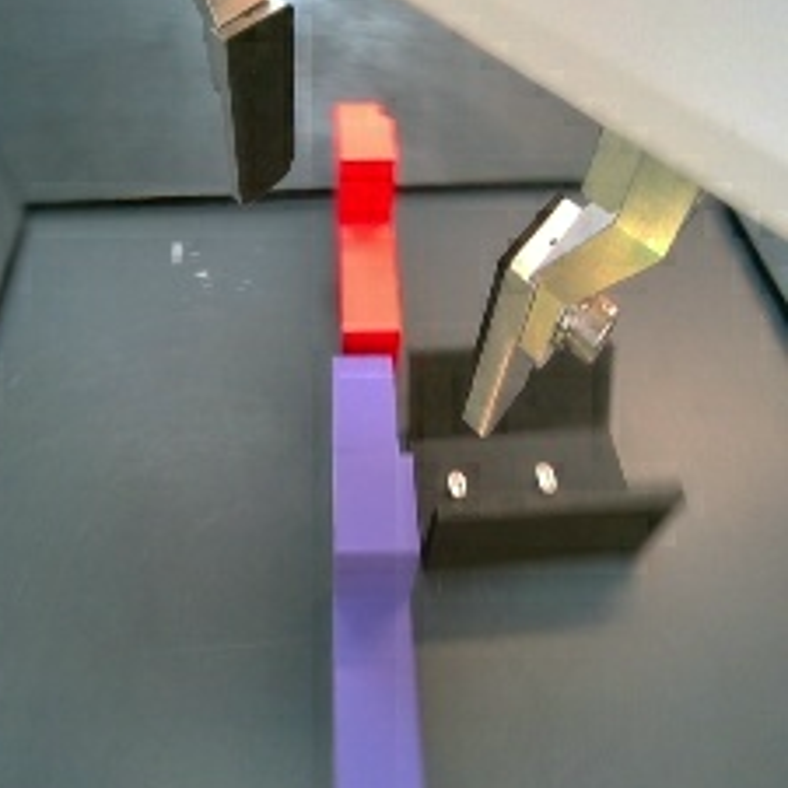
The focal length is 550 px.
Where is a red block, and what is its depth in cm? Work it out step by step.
Pixel: (365, 148)
Edge pixels: (337, 162), (394, 162)
Size in the image = 394 - 337 = 57 px
True size ≈ 3.0 cm
Depth = focal length × true size / size in the image = 550 × 3.0 / 57 = 28.9 cm
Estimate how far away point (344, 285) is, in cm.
29.6
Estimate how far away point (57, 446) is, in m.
0.330
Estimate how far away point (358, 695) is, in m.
0.202
